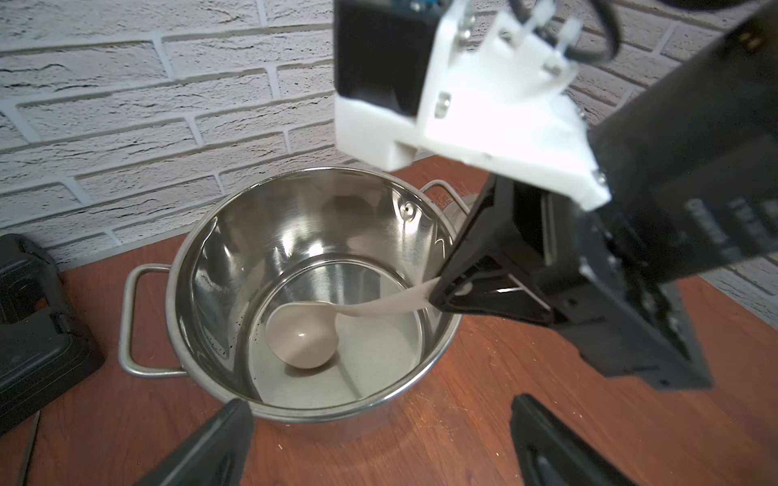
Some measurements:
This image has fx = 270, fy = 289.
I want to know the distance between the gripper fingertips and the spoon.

26.3cm

